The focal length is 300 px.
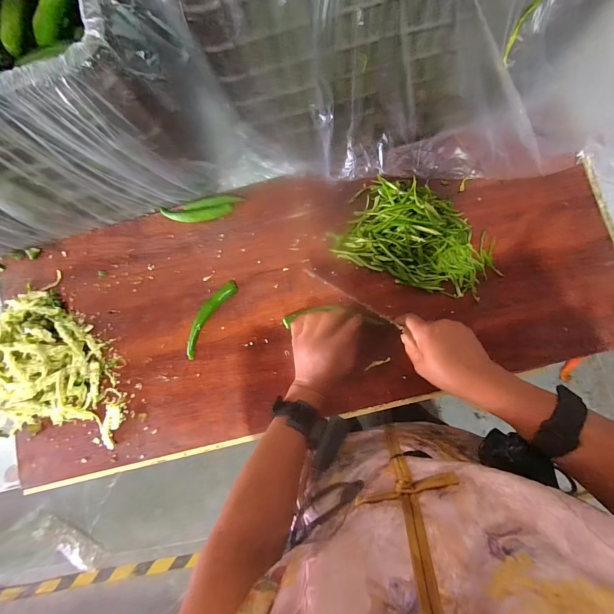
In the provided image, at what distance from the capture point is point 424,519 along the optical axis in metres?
0.218

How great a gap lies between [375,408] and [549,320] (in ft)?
0.956

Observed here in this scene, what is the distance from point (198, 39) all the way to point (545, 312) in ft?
1.796

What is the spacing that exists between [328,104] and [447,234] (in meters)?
0.240

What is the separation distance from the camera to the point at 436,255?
0.427 m

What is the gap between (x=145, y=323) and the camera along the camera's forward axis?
504 mm

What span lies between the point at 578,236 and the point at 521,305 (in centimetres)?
13.6

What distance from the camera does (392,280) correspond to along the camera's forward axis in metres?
0.453

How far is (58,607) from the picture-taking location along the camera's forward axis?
1187mm

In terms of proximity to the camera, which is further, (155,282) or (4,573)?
(4,573)

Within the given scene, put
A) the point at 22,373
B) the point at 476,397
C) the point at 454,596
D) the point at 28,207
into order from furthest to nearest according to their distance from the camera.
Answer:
the point at 22,373 > the point at 28,207 > the point at 476,397 > the point at 454,596

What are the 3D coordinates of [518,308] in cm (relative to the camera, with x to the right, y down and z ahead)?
(32.0, 0.1, 44.0)

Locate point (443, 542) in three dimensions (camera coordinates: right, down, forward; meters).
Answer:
(0.093, 0.159, 0.206)

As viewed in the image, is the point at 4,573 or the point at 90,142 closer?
the point at 90,142

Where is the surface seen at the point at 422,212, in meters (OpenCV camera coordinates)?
(0.166, -0.136, 0.418)

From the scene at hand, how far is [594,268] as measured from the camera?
42.5 centimetres

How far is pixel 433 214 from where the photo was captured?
0.421m

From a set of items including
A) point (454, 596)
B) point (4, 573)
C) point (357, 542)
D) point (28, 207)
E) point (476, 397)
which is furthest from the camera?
point (4, 573)

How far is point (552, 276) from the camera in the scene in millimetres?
435

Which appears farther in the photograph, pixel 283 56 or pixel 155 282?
pixel 155 282

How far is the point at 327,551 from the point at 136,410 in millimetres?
404

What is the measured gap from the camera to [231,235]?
0.511 m

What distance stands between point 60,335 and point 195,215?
0.288m
